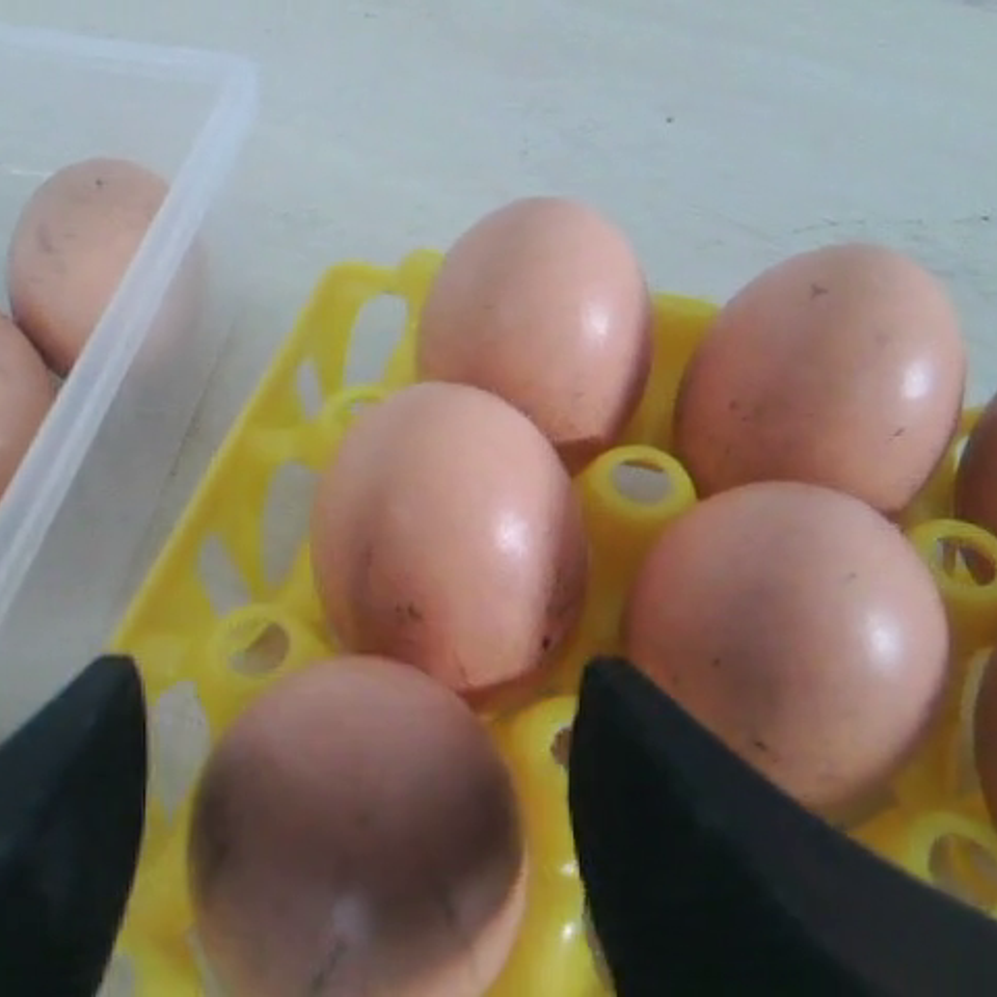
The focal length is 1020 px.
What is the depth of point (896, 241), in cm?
27.2
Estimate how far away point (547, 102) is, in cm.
31.4
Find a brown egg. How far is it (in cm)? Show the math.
Location: (356, 829)
Edges: (192, 826), (520, 826)
Span in the image = 520 - 192 = 328 px
Real span ≈ 3.7 cm
Distance = focal length × real span / span in the image = 1020 × 3.7 / 328 = 11.5 cm
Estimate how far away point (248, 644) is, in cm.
14.8
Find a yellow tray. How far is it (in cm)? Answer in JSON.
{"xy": [256, 644], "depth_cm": 14.8}
